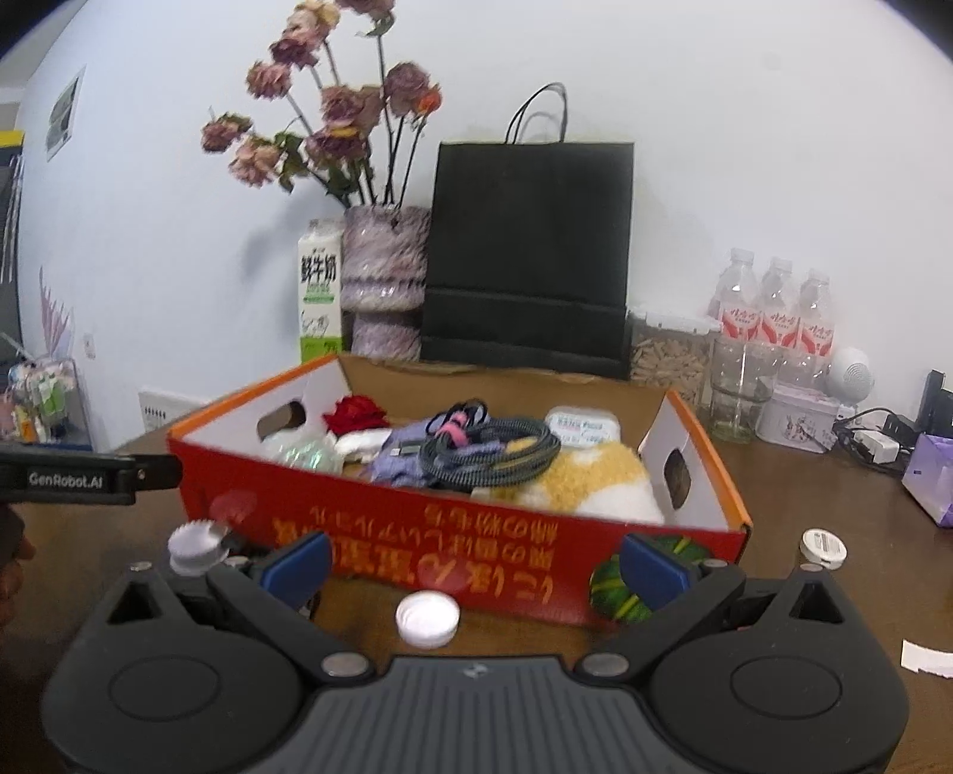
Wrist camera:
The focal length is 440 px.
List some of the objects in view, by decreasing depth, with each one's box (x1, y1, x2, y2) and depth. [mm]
- milk carton: [298, 220, 343, 363]; 592 mm
- marbled flower vase: [341, 205, 430, 360]; 545 mm
- clear plastic bottle: [709, 248, 759, 341]; 486 mm
- clear plastic bottle: [756, 257, 800, 348]; 475 mm
- clear plastic bottle: [779, 269, 834, 389]; 467 mm
- glass cup: [709, 336, 782, 443]; 454 mm
- red fabric rose: [322, 395, 391, 438]; 379 mm
- coiled black cable: [419, 417, 561, 491]; 276 mm
- yellow and white plush toy: [487, 442, 665, 525]; 245 mm
- white bottle cap: [801, 529, 848, 570]; 241 mm
- white bottle cap: [167, 520, 229, 577]; 215 mm
- white bottle cap: [395, 591, 460, 650]; 196 mm
- red cardboard box: [168, 355, 750, 625]; 195 mm

